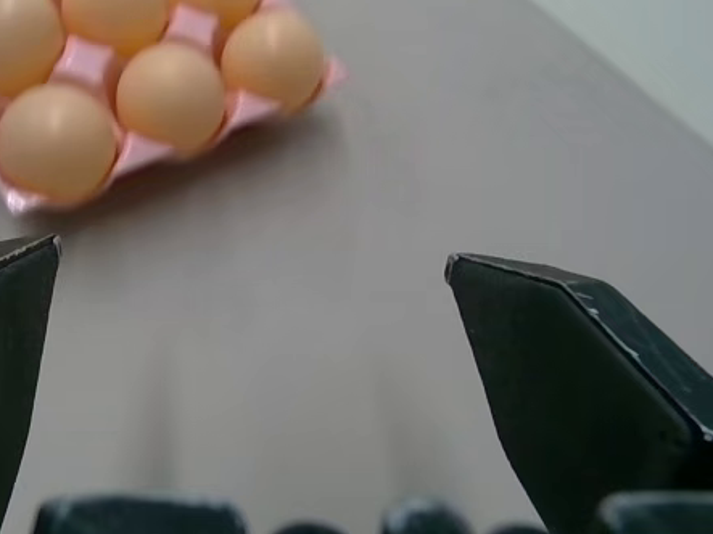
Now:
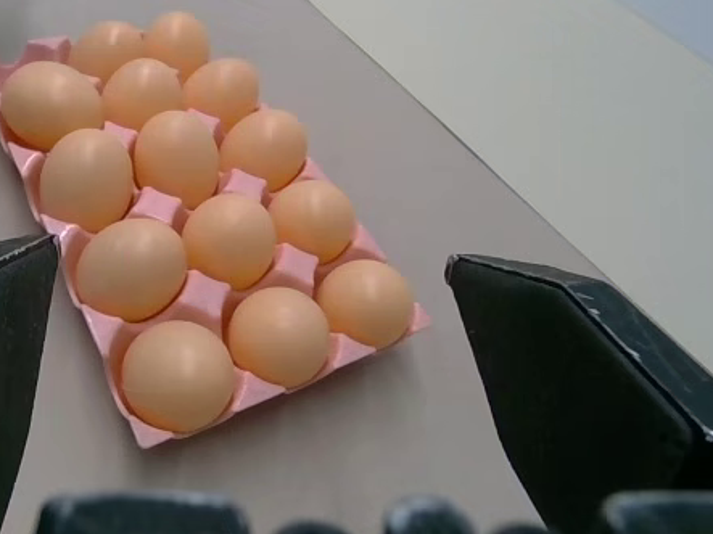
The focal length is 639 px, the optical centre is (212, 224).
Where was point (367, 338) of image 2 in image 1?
[271, 92]
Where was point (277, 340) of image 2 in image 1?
[160, 93]
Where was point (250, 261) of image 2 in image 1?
[134, 23]
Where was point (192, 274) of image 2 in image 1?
[70, 41]
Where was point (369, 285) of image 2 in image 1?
[269, 35]
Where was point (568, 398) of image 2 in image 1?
on the gripper
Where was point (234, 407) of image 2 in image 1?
[117, 169]
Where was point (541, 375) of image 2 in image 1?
on the gripper
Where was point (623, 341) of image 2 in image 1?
on the gripper
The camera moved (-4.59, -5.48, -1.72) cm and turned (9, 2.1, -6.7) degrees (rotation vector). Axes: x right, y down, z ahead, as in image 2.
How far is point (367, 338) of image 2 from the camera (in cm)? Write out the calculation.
Match in image 1: (271, 92)
Lens distortion: small
With the camera's turn undone = (271, 92) rotated by (-9, -2.1, 6.7) degrees = (255, 200)
Parallax in y = 200 − 338 = -138 px
Pixels from centre = 200 − 224 = -24 px
Depth = (focal length × move down − pixels from centre × move ahead) / parallax = (639 × (-5.48) − (-24) × (-1.72)) / (-138) = (-3501.72 − 41.28) / (-138) = -3543 / (-138) = 25.7 cm
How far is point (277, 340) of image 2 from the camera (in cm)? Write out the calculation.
Match in image 1: (160, 93)
Lens distortion: small
With the camera's turn undone = (160, 93) rotated by (-9, -2.1, 6.7) degrees = (147, 188)
Parallax in y = 188 − 340 = -152 px
Pixels from centre = 188 − 224 = -36 px
Depth = (focal length × move down − pixels from centre × move ahead) / parallax = (639 × (-5.48) − (-36) × (-1.72)) / (-152) = (-3501.72 − 61.92) / (-152) = -3563.64 / (-152) = 23.4 cm
